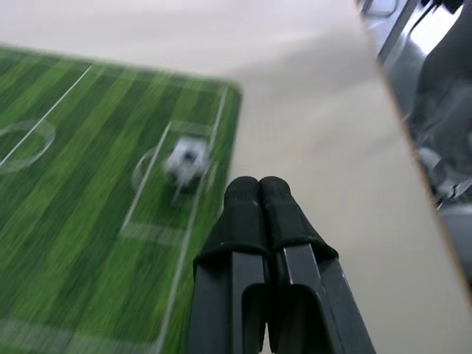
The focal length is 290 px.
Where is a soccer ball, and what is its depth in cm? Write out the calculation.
Location: (186, 165)
Edge pixels: (170, 152), (205, 172)
Apparent size = √((205 − 170)² + (172 − 152)²) = 40 px
Physical size ≈ 2.3 cm
Distance = focal length × physical size / apparent size = 290 × 2.3 / 40 = 16.7 cm
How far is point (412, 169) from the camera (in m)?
0.18
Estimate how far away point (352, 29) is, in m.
0.33
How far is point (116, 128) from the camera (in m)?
0.19
